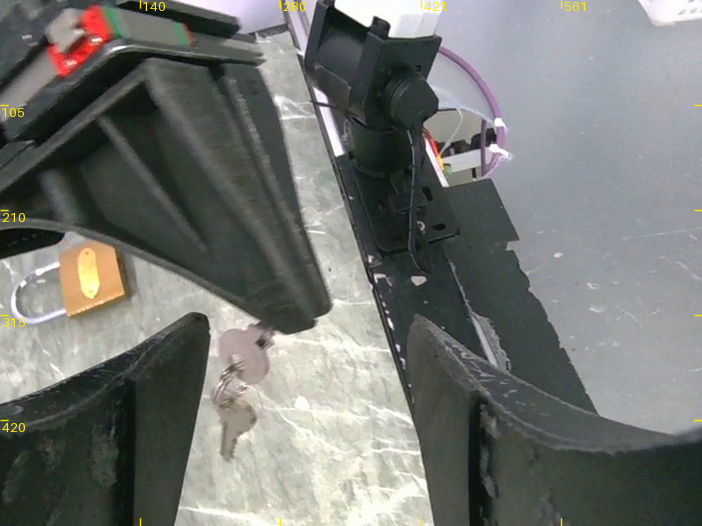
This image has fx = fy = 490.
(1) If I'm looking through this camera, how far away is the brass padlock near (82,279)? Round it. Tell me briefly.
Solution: About 0.40 m.
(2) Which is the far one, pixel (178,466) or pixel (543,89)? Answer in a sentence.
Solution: Pixel (543,89) lies farther out.
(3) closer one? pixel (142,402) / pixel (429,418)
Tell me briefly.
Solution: Pixel (142,402), by the look of it.
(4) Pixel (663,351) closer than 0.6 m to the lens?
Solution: yes
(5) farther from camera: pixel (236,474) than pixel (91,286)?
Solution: no
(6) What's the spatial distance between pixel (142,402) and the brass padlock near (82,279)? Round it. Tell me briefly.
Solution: Somewhere around 0.35 m.
